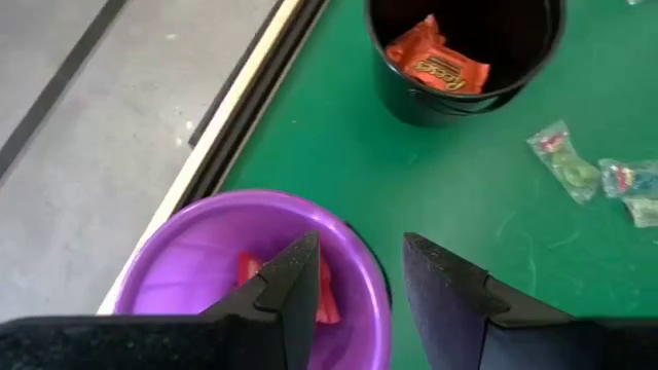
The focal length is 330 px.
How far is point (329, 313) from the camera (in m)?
0.272
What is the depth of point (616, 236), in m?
0.324
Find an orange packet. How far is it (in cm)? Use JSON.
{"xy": [437, 66], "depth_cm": 30.8}
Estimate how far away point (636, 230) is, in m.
0.324
